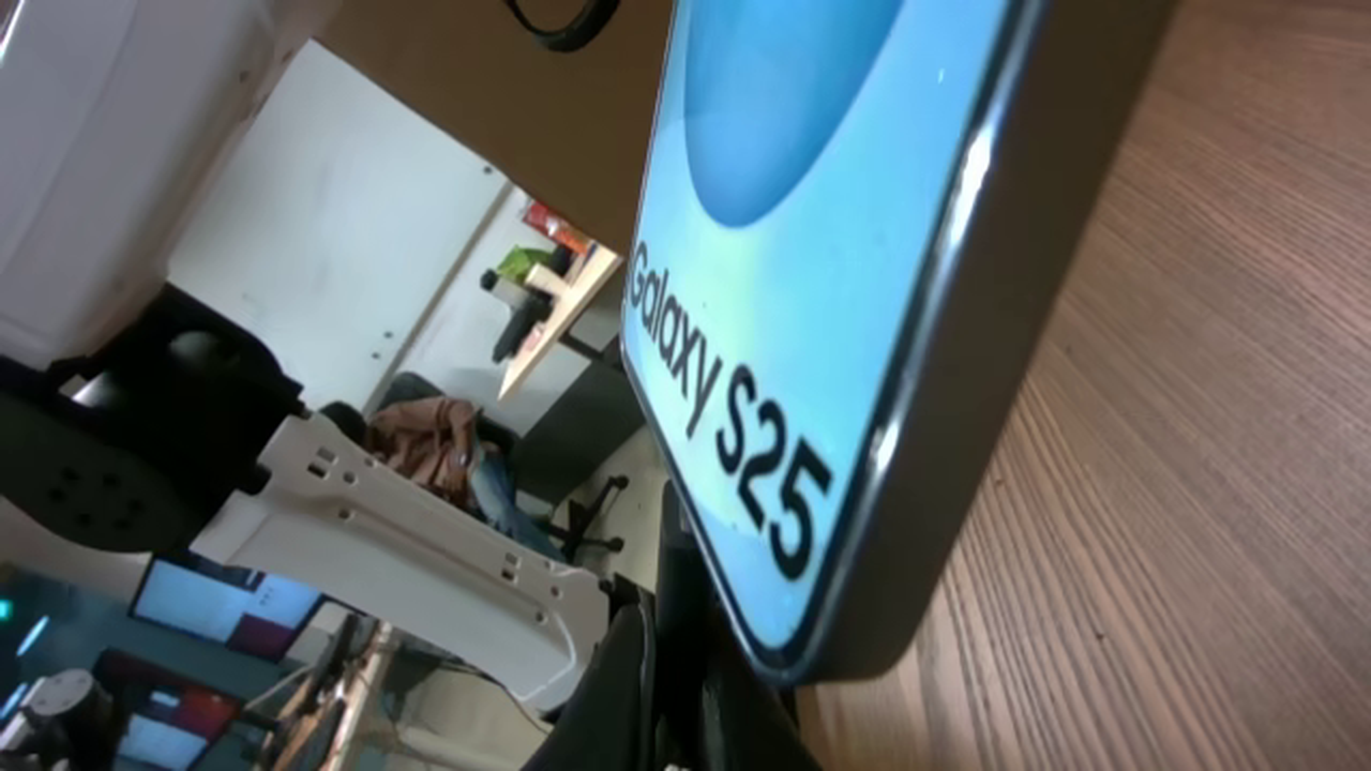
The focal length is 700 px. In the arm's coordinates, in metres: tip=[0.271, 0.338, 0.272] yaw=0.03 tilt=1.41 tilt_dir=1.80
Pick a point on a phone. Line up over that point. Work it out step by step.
Phone: pixel (857, 281)
Spot straight below the gripper: below the image
Gap right in the image: about 0.057 m
Gap up in the image: about -0.018 m (measured parallel to the ground, though from here the point appears above the landing spot)
Image right, in the arm's axes = (cos(yaw), sin(yaw)) = (cos(0.03), sin(0.03)) = (1.000, 0.030)
Image up, in the arm's axes = (-sin(yaw), cos(yaw)) = (-0.030, 1.000)
Move = gap right * image right + gap up * image up = 0.057 * (1.000, 0.030) + (-0.018) * (-0.030, 1.000) = (0.058, -0.016) m
New position = tip + move = (0.271, 0.338) + (0.058, -0.016) = (0.329, 0.322) m
Distance to move = sqrt(0.058^2 + (-0.016)^2) = 0.060 m
Lined up already (within 0.02 m)? 0.060 >= 0.02, so no
